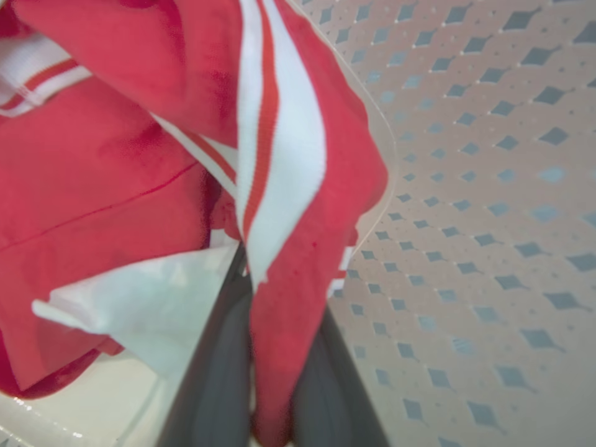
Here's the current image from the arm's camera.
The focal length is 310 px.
Looking at this photo, what's the depth of the spot at column 93, row 391? Tell me briefly. 5.9 in, roughly.
How far back from the lens is the spot at column 64, row 415? Tell me briefly. The spot at column 64, row 415 sits about 5.9 in away.
As seen in the photo, which lies farther from the camera: the spot at column 326, row 23 or the spot at column 119, row 421? Tell me briefly. The more distant is the spot at column 119, row 421.
Tell me the distance from the viewpoint to the spot at column 123, row 373. Tell me briefly. Around 6.0 in.
Relative to the camera, is the spot at column 0, row 404 nearer than the spot at column 400, row 76? No
How far from the spot at column 326, row 23 is the spot at column 400, row 76? Tell me briefly. ~1.6 in
